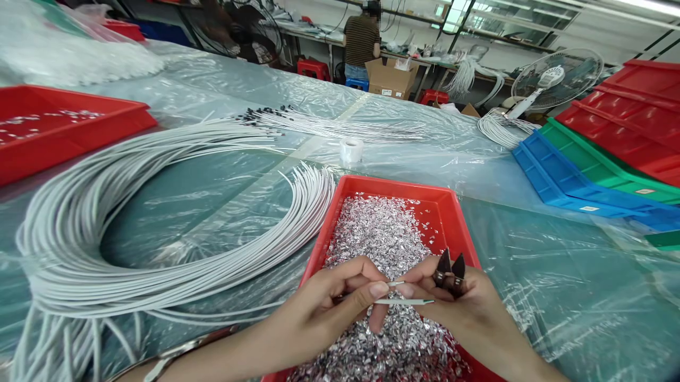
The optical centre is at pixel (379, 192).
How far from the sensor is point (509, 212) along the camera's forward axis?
1.407 ft

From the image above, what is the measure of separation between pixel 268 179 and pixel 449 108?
4.900ft

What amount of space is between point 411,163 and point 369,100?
1.848ft

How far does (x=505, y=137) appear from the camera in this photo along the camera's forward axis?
2.243 ft

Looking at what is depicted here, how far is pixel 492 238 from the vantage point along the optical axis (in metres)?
0.360

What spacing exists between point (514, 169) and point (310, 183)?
2.194ft

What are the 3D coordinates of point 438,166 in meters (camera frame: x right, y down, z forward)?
(0.180, -0.104, 0.510)

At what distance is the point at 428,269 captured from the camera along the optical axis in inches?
5.78

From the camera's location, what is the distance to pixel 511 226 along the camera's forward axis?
395 mm

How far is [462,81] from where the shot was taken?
71.96 inches

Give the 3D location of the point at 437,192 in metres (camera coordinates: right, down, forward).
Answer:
(0.128, -0.001, 0.371)

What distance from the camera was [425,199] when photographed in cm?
40.1

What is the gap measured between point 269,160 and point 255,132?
149mm

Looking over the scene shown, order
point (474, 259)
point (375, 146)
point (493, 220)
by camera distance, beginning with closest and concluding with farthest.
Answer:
1. point (474, 259)
2. point (493, 220)
3. point (375, 146)

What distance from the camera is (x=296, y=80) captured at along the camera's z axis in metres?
0.797

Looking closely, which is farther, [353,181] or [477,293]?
[353,181]

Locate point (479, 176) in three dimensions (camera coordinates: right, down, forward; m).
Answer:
(0.310, -0.065, 0.520)

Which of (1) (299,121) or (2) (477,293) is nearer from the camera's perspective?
(2) (477,293)

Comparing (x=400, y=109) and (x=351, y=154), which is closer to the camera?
(x=351, y=154)

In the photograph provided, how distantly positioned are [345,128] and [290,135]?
180 millimetres

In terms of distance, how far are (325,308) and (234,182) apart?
376mm

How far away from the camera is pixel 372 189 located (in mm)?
377

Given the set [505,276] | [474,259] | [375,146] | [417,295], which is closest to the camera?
[417,295]
